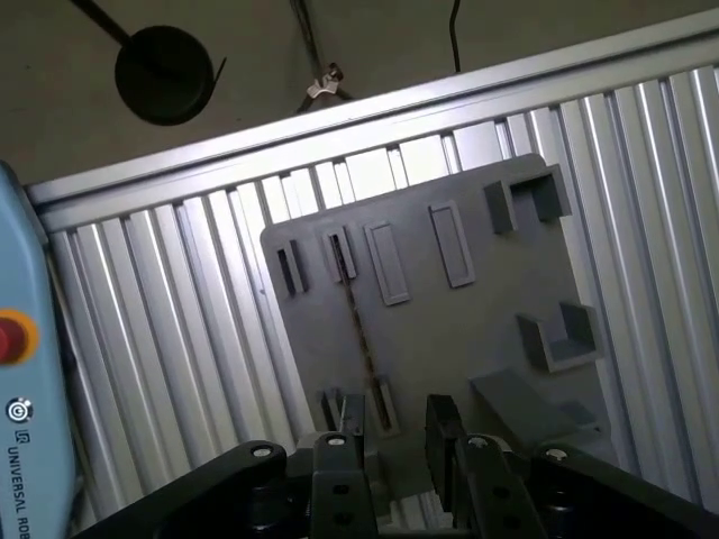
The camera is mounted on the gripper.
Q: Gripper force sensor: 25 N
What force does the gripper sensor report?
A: 25 N
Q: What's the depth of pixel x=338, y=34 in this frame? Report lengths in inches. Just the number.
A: 42.2
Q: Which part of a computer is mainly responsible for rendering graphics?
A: The graphics processing unit (GPU)
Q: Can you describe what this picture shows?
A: A black gripper points toward a grey plate with raised slots and brackets, resting on a ridged metal surface, with part of a blue control pendant at the left.
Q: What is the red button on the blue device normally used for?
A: It is normally used to stop the robot in an emergency.
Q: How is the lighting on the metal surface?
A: Uneven, with bright glare near the top
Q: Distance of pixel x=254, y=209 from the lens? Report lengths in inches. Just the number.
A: 12.4
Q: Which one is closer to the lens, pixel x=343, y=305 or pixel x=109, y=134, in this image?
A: pixel x=343, y=305
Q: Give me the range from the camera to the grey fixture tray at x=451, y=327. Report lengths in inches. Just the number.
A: 12.3
